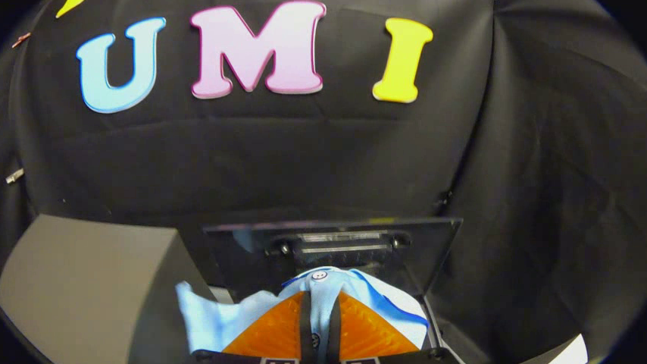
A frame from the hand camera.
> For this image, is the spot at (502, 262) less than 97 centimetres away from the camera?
yep
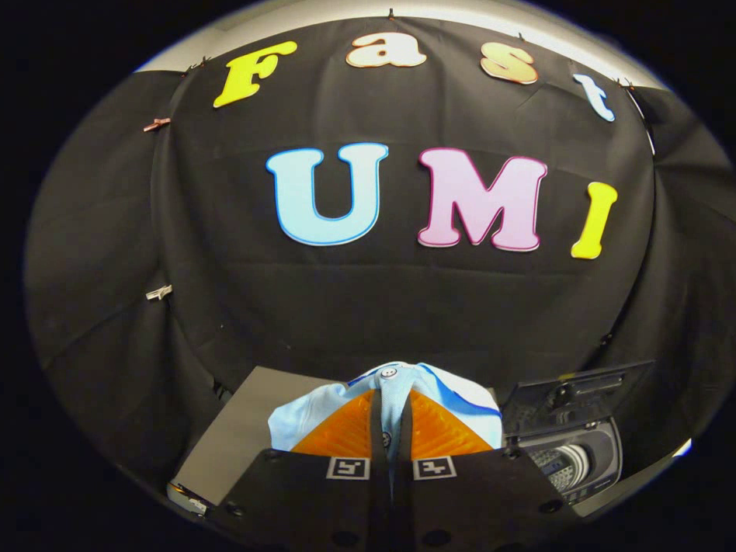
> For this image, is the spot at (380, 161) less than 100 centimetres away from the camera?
yep
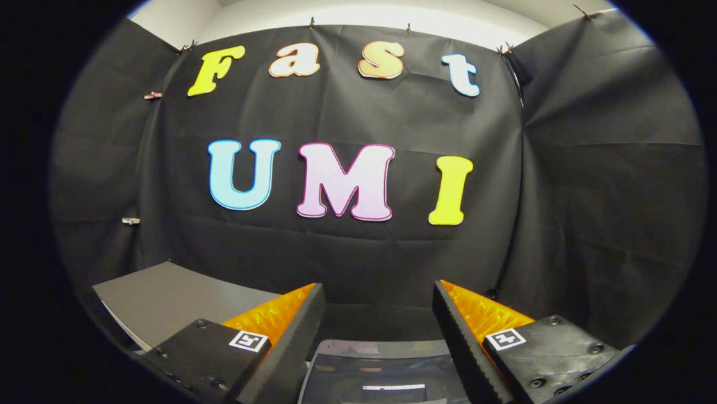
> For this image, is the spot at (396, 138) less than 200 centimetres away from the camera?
yep
